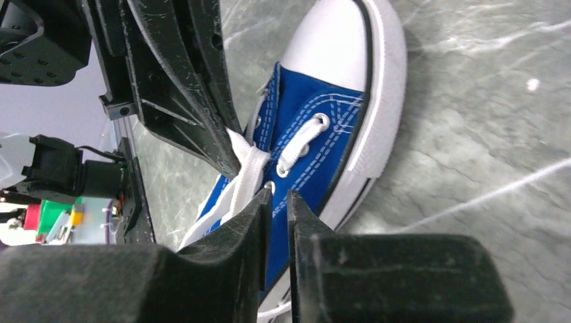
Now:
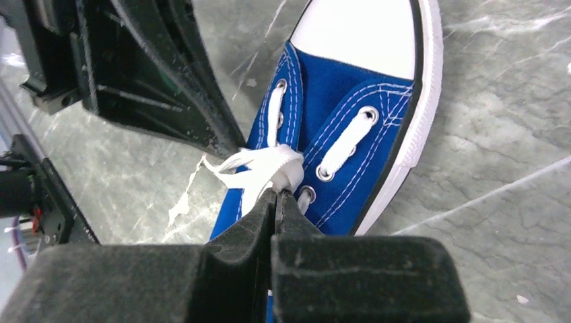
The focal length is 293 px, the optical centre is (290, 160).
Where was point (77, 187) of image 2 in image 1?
[148, 181]
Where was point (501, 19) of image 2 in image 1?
[468, 39]
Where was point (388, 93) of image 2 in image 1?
[339, 103]
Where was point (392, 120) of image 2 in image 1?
[343, 128]
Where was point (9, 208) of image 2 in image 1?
[104, 192]
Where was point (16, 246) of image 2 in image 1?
[106, 224]
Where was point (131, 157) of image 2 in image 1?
[184, 158]
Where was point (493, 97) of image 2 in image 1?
[455, 114]
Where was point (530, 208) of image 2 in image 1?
[481, 232]
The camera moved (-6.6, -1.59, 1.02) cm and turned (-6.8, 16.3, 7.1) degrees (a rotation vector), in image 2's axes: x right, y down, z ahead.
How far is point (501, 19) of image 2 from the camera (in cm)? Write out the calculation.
Match in image 1: (468, 39)
Lens distortion: small
Corrected for the turn = (468, 39) rotated by (6.8, -16.3, -7.1) degrees = (359, -3)
Shift in x = 359 - 501 = -142 px
Pixels from centre = 359 - 290 = 69 px
Depth = (focal length * move right - pixels from centre * move ahead) / shift = (293 * (-6.6) - 69 * 1.02) / (-142) = (-1933.8 - 70.38) / (-142) = -2004.18 / (-142) = 14.1 cm
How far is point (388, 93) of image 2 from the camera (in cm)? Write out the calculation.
Match in image 1: (339, 103)
Lens distortion: small
Corrected for the turn = (339, 103) rotated by (6.8, -16.3, -7.1) degrees = (245, 65)
Shift in x = 245 - 388 = -143 px
Pixels from centre = 245 - 290 = -45 px
Depth = (focal length * move right - pixels from centre * move ahead) / shift = (293 * (-6.6) - (-45) * 1.02) / (-143) = (-1933.8 - (-45.9)) / (-143) = -1887.9 / (-143) = 13.2 cm
